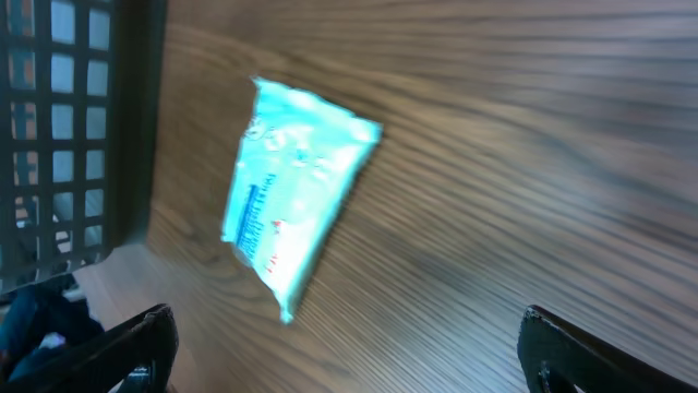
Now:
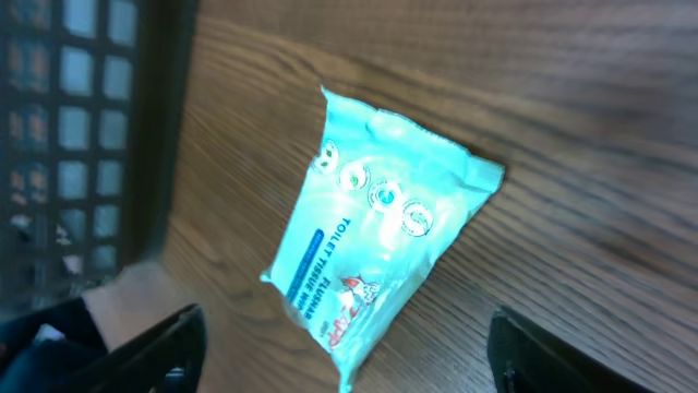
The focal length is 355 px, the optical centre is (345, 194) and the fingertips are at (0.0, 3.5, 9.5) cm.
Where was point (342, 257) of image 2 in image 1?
[271, 205]
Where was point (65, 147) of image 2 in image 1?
[57, 139]
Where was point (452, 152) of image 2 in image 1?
[342, 115]
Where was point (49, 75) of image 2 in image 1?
[40, 78]
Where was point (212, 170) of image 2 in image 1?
[184, 156]
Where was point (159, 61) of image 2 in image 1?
[134, 63]
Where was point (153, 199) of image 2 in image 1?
[135, 184]
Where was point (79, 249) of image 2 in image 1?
[68, 225]
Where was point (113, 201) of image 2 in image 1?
[99, 183]
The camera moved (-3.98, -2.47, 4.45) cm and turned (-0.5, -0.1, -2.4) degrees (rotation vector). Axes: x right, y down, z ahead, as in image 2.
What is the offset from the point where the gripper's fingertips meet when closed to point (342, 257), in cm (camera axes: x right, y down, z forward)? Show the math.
Match in image 1: (271, 205)
Lens distortion: small
Without the rotation = (271, 205) rotated by (0.5, 0.1, 2.4) degrees = (271, 199)
Shift in x = 271 − 342 = -71 px
Pixels from centre = 271 − 345 = -74 px
Depth = (focal length × move right − pixels from centre × move ahead) ÷ shift = (355 × (-3.98) − (-74) × 4.45) ÷ (-71) = (-1412.9 − (-329.3)) ÷ (-71) = -1083.6 ÷ (-71) = 15.3 cm
Right of the camera = (x − centre x) × depth ÷ focal length = (342 − 345) × 15.3 ÷ 355 = -0.1 cm
Down from the camera = (y − centre y) × depth ÷ focal length = (257 − 194) × 15.3 ÷ 355 = 2.7 cm
From the fingertips = (right, down, depth) − fingertips = (-0.1, 2.7, 15.3) − (0.0, 3.5, 9.5) = (-0.1, -0.8, 5.8) cm
Between the fingers? no
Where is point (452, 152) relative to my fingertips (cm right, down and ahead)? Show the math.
Match in image 1: (342, 115)
Lens distortion: small
Without the rotation = (342, 115) rotated by (0.5, 0.1, 2.4) degrees = (346, 112)
Shift in x = 346 − 452 = -106 px
Pixels from centre = 346 − 345 = 1 px
Depth = (focal length × move right − pixels from centre × move ahead) ÷ shift = (355 × (-3.98) − 1 × 4.45) ÷ (-106) = (-1412.9 − 4.45) ÷ (-106) = -1417.35 ÷ (-106) = 13.4 cm
Right of the camera = (x − centre x) × depth ÷ focal length = (452 − 345) × 13.4 ÷ 355 = 4.0 cm
Down from the camera = (y − centre y) × depth ÷ focal length = (152 − 194) × 13.4 ÷ 355 = -1.6 cm
From the fingertips = (right, down, depth) − fingertips = (4.0, -1.6, 13.4) − (0.0, 3.5, 9.5) = (4.0, -5.1, 3.9) cm
Between the fingers? no
